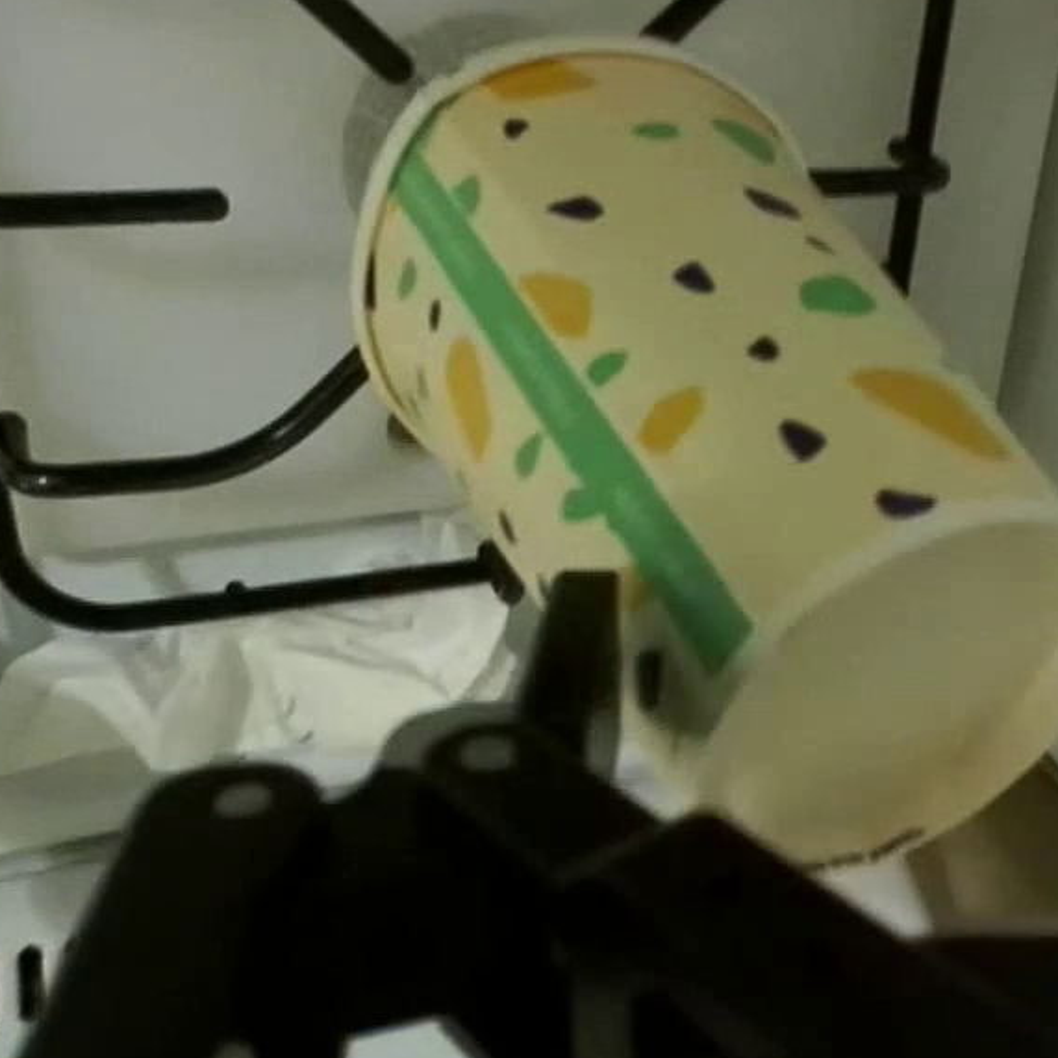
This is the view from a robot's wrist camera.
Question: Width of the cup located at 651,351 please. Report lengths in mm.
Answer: About 65 mm

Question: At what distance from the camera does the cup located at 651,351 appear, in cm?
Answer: About 17.4 cm

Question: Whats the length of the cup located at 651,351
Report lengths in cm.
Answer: About 13.6 cm

